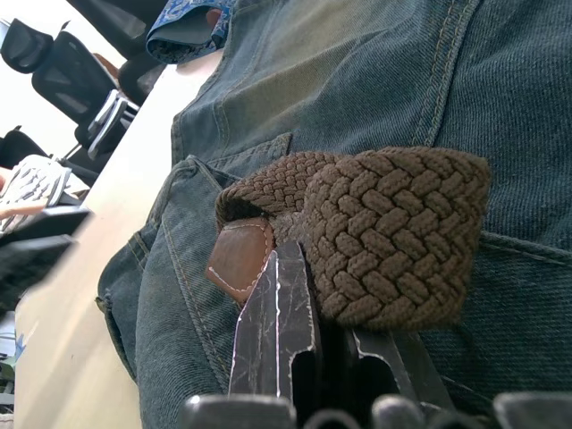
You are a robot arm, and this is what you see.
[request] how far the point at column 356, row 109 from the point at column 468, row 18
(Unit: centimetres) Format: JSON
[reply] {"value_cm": 6.2}
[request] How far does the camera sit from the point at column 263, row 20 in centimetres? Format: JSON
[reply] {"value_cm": 37.4}
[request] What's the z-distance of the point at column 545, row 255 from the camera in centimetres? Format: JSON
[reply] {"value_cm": 9.9}
